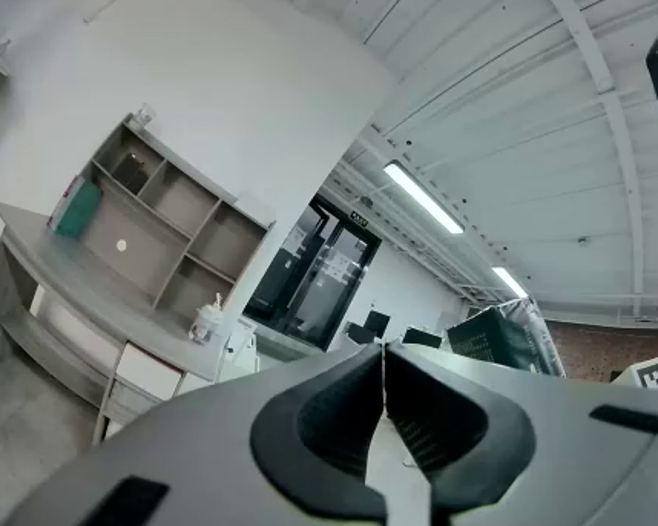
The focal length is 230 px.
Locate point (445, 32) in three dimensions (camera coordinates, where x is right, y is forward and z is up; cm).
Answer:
(71.0, 98.3, 156.6)

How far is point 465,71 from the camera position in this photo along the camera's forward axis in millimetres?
1151

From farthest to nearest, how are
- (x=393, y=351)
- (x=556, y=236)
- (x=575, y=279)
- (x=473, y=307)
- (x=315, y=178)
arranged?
(x=473, y=307) > (x=575, y=279) > (x=556, y=236) > (x=315, y=178) > (x=393, y=351)

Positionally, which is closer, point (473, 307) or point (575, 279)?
point (575, 279)

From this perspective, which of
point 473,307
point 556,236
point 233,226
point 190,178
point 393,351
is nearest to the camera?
point 393,351

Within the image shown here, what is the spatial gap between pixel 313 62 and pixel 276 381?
69.51 inches

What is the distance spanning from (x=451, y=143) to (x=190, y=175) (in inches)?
83.41

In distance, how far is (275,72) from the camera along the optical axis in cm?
113.9

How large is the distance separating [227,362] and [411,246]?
3.676 meters

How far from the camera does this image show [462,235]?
276.2 centimetres

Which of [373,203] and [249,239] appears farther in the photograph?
[373,203]

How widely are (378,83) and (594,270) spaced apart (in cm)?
367.7

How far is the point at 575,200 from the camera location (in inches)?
55.85

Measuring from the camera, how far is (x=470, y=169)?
6.446ft

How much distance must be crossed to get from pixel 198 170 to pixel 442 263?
416.1 centimetres

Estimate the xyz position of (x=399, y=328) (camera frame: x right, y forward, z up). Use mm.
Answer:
(1340, 4363, -1325)

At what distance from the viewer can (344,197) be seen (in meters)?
3.785

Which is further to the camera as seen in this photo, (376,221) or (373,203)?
(376,221)

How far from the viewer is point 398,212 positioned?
3.182m

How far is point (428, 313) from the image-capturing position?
460.6 centimetres

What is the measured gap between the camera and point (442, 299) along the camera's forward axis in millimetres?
4770

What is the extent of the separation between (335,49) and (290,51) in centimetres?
34.8

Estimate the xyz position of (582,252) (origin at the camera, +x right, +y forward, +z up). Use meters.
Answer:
(3.145, 1.858, 0.031)
